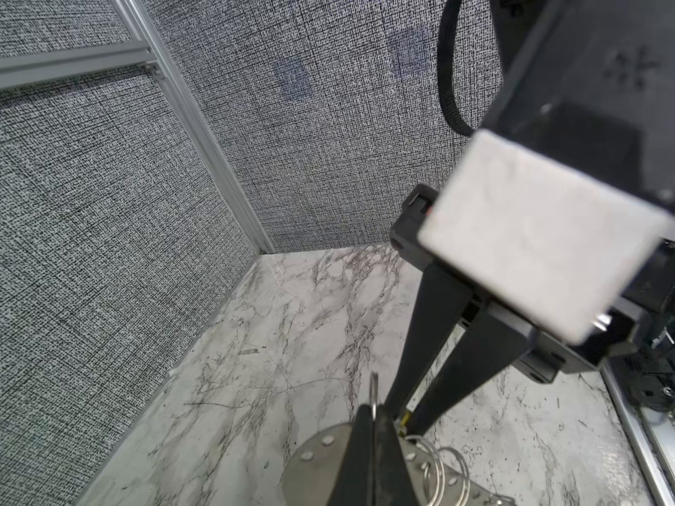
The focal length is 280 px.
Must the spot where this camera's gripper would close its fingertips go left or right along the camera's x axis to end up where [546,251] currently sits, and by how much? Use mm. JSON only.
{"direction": "right", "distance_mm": 20}

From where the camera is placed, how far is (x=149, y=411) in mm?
532

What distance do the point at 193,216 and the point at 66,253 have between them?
0.24 meters

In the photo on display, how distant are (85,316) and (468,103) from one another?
742mm

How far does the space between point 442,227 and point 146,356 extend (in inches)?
27.08

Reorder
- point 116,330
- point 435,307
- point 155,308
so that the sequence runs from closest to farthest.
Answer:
point 435,307, point 116,330, point 155,308

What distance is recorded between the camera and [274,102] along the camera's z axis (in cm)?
63.3

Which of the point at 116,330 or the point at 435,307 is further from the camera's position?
the point at 116,330

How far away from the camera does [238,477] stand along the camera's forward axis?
0.39 metres

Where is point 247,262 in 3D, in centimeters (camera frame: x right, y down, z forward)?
(-24.8, 2.6, 83.7)

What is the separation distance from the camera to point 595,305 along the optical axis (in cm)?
3.5

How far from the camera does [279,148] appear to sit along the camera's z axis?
2.271ft

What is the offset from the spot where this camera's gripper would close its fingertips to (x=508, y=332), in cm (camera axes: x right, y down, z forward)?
(5.3, -2.6, 0.5)

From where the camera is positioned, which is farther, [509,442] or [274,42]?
[274,42]

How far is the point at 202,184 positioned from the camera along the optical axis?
735 mm

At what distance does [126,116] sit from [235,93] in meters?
0.20

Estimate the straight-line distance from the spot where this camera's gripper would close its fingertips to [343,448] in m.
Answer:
0.01

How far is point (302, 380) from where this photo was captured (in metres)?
0.47

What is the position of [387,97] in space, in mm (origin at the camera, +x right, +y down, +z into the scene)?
(102, -284, 553)

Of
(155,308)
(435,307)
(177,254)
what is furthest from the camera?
(177,254)

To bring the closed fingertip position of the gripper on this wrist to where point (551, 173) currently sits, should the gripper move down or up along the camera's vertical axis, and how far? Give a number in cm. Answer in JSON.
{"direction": "up", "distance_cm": 6.4}

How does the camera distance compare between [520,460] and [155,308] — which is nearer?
[520,460]

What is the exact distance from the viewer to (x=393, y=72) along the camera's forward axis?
0.53 meters

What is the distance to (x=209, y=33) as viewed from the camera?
594 mm

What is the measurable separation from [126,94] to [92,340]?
0.42 meters

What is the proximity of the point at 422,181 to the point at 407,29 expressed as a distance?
0.865ft

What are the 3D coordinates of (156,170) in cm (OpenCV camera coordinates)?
(-37.0, -15.9, 64.1)
